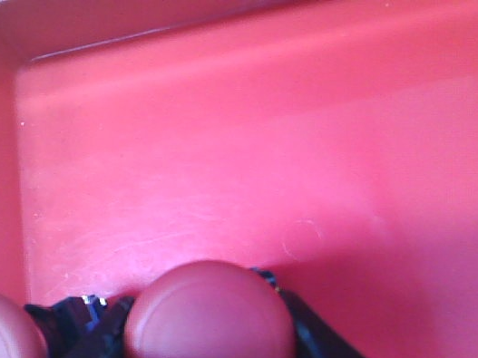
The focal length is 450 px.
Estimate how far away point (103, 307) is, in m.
0.165
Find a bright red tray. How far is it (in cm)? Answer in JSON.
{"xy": [278, 136], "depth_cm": 18.7}
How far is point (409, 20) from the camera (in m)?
0.193
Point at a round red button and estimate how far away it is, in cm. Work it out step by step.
Location: (210, 348)
Opposite edges: (125, 348), (297, 348)
Size in the image = 297 - 125 = 172 px
True size ≈ 3.4 cm
Distance from the camera = focal length * true size / size in the image = 450 * 3.4 / 172 = 8.9 cm
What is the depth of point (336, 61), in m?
0.192
